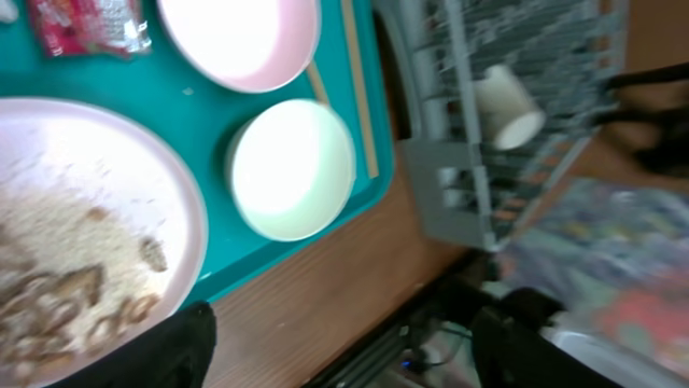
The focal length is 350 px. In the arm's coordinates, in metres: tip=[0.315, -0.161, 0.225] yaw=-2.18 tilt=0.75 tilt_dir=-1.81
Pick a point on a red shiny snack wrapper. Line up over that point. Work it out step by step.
Red shiny snack wrapper: pixel (82, 27)
Going straight down, the gripper lands at: (147, 193)
Offset right in the picture ≈ -0.028 m
Offset up in the picture ≈ 0.107 m
Picture right, in the arm's axes = (cos(yaw), sin(yaw)) = (cos(-2.18), sin(-2.18)) = (-0.572, -0.820)
Picture up, in the arm's axes = (-sin(yaw), cos(yaw)) = (0.820, -0.572)
Move = offset right × picture right + offset up × picture up = -0.028 × (-0.572, -0.820) + 0.107 × (0.820, -0.572) = (0.104, -0.038) m
New position = tip + move = (0.315, -0.161) + (0.104, -0.038) = (0.419, -0.199) m
Length of the move = √(0.104² + (-0.038)²) = 0.111 m
Lined up before the move (within 0.02 m)? 0.111 ≥ 0.02, so no
